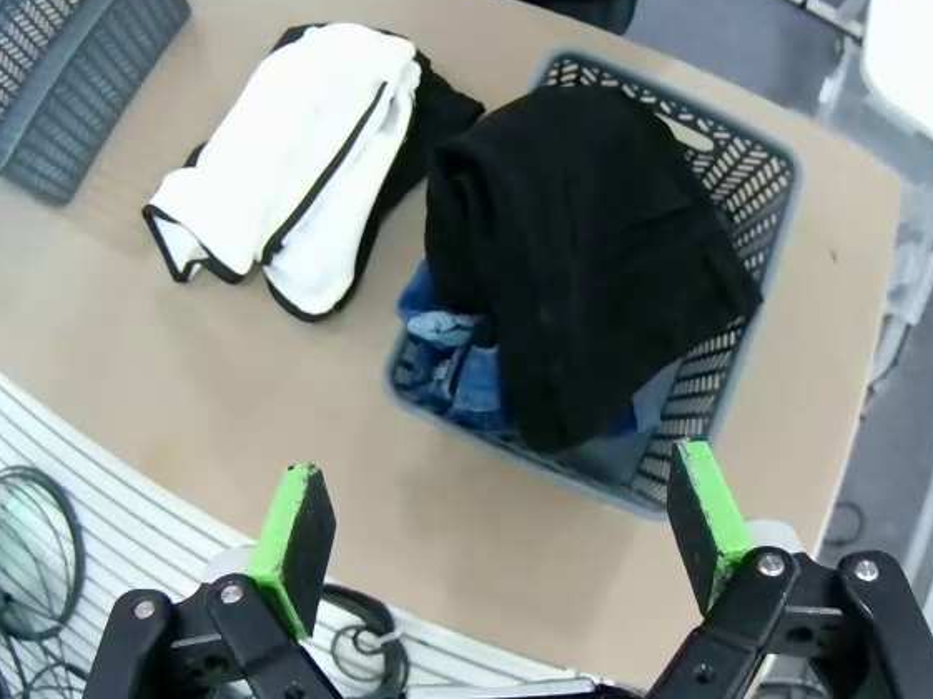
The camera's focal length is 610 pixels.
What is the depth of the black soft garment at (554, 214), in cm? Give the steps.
Physical size ≈ 19.8 cm
Edge pixels: (493, 113), (652, 374)
Size in the image = √((652 − 493)² + (374 − 113)²) = 306 px
Distance from the camera = focal length × physical size / size in the image = 610 × 19.8 / 306 = 39.5 cm
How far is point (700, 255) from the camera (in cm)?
41.0
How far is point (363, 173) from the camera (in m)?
0.478
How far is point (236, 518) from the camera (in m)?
0.476
